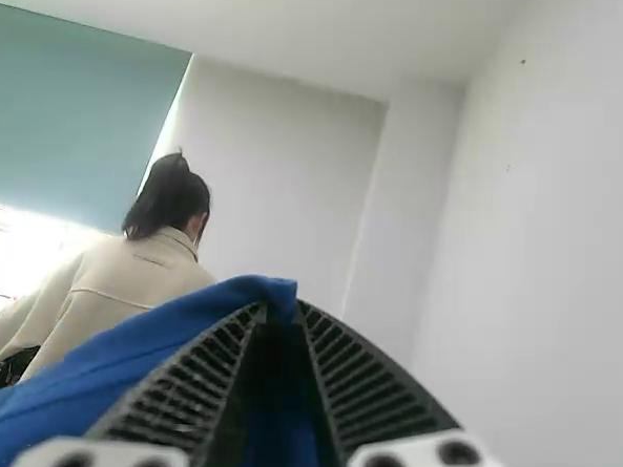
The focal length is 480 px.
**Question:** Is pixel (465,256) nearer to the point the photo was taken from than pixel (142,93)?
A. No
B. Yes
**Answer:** B

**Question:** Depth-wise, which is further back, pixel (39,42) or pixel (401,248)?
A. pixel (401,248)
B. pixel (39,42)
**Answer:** B

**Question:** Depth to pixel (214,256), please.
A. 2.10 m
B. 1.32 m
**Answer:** A

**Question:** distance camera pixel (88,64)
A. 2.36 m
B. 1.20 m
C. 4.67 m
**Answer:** A

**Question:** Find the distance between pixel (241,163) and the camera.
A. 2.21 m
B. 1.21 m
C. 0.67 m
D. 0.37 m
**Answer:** A

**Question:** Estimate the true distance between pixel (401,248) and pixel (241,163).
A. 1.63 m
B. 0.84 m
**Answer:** B

